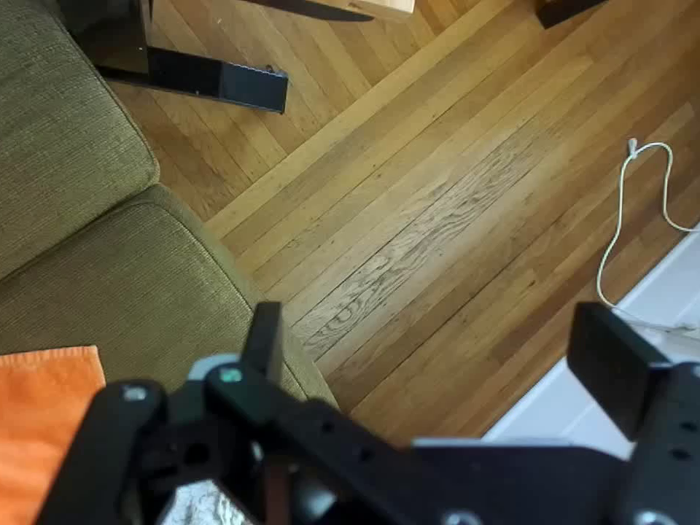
What's the distance to pixel (x=9, y=365) from the camera position? Round it.
=> Maybe 64 cm.
is pixel (x=265, y=271) nearer to camera compared to pixel (x=184, y=230)
Answer yes or no.
=> no
camera to pixel (x=260, y=212) distance pls
Round it.
=> That's 140 cm.
I want to know how far pixel (x=427, y=53) is from the camera. Round it.
=> 151 cm or so.
What distance is there between pixel (x=184, y=230) and pixel (x=310, y=438)? Round it.
=> The distance is about 66 cm.
Measure the straight-line distance from pixel (x=427, y=53) to pixel (x=3, y=311). Round it.
=> They're about 126 cm apart.
What is the depth value of pixel (x=3, y=311)? Round it.
=> Somewhere near 64 cm.
